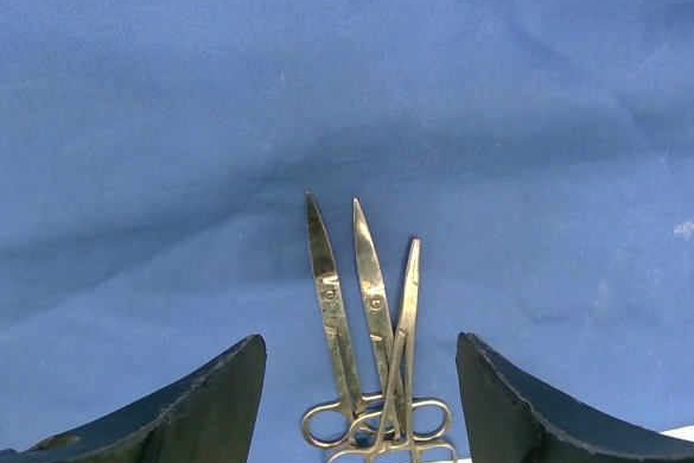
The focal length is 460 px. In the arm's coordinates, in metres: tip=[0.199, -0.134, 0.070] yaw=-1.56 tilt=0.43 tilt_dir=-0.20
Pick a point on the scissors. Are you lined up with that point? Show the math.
Scissors: at (383, 446)
Spot straight below the gripper: (354, 268)
Gap right in the image: about 0.013 m
Gap up in the image: about -0.101 m
Image right, in the arm's axes = (cos(yaw), sin(yaw)) = (cos(-1.56), sin(-1.56)) = (0.011, -1.000)
Image up, in the arm's axes = (-sin(yaw), cos(yaw)) = (1.000, 0.011)
Move = gap right * image right + gap up * image up = 0.013 * (0.011, -1.000) + (-0.101) * (1.000, 0.011) = (-0.101, -0.014) m
Goal = tip + move = (0.199, -0.134) + (-0.101, -0.014) = (0.098, -0.148) m
Length of the move = sqrt((-0.101)^2 + (-0.014)^2) = 0.102 m
Lined up (within 0.02 m)? 0.102 >= 0.02, so no
